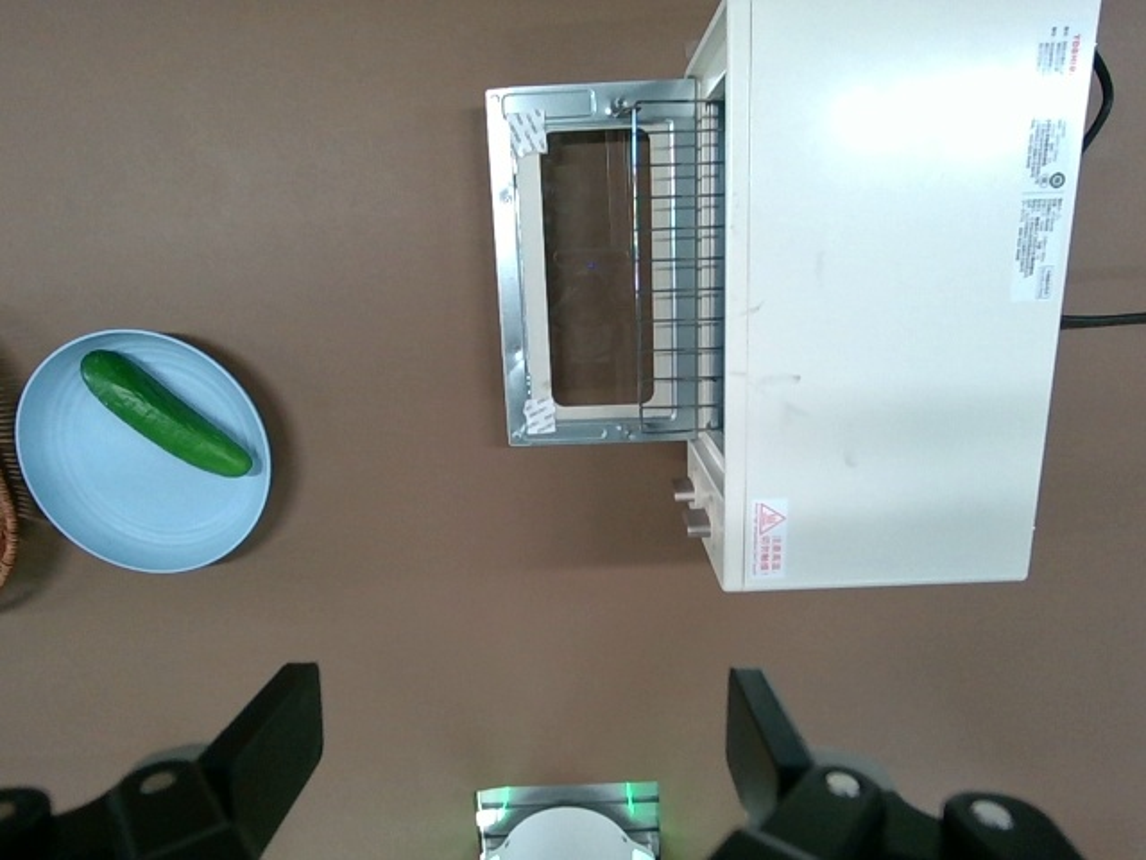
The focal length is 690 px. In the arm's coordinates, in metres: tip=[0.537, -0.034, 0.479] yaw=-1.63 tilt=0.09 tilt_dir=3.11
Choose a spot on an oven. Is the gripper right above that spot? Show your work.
Oven: at (876, 287)
Going straight down, the gripper lands at: (570, 372)
Error right in the picture ≈ 0.186 m
Error up in the picture ≈ 0.076 m
Picture right, in the arm's axes = (cos(yaw), sin(yaw)) = (cos(-1.63), sin(-1.63)) = (-0.059, -0.998)
Picture up, in the arm's axes = (-sin(yaw), cos(yaw)) = (0.998, -0.059)
Move = error right × picture right + error up × picture up = 0.186 × (-0.059, -0.998) + 0.076 × (0.998, -0.059) = (0.065, -0.190) m
Target = tip + move = (0.537, -0.034) + (0.065, -0.190) = (0.602, -0.224) m
Distance to move = √(0.065² + (-0.190)²) = 0.201 m
Lined up (within 0.02 m)? 0.201 ≥ 0.02, so no
